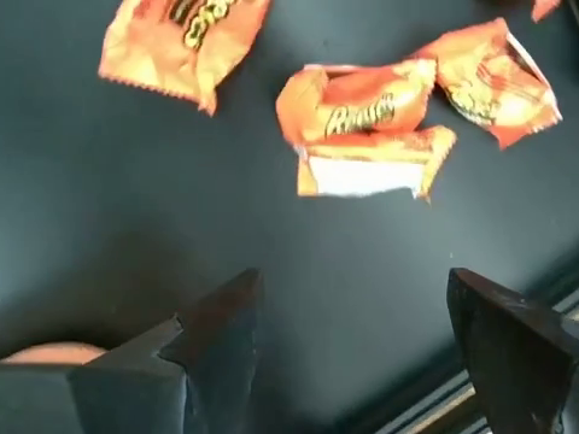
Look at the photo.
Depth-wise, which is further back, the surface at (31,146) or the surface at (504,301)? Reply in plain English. The surface at (31,146).
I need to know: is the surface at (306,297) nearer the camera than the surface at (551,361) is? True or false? False
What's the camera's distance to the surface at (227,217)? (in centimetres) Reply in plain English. The depth is 20.8 centimetres.
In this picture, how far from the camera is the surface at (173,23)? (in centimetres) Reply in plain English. Roughly 15.1 centimetres.
